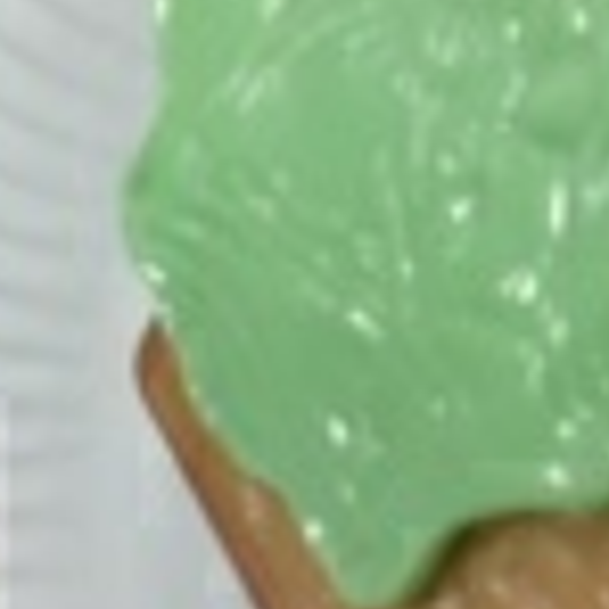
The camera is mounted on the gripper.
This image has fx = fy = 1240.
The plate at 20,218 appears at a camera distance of 169 mm.
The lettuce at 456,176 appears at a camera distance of 95 mm.
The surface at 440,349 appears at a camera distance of 96 mm.
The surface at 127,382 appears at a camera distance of 169 mm.
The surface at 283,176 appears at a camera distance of 109 mm.
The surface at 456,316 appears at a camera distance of 95 mm.
